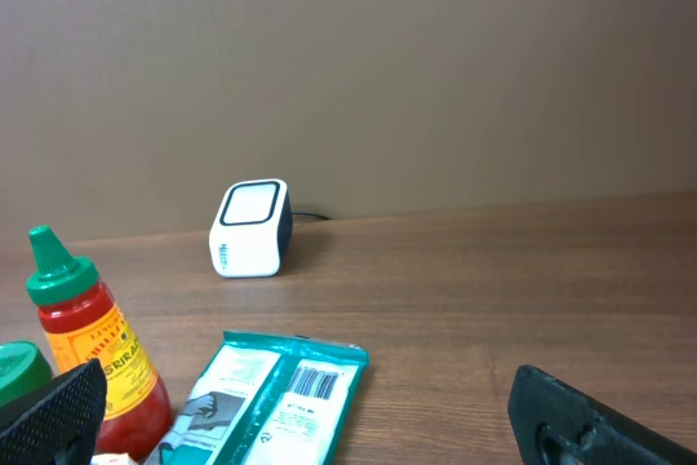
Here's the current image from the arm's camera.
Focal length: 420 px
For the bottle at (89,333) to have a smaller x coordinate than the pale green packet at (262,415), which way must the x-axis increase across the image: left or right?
Right.
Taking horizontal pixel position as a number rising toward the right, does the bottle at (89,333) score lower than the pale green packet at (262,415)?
Yes.
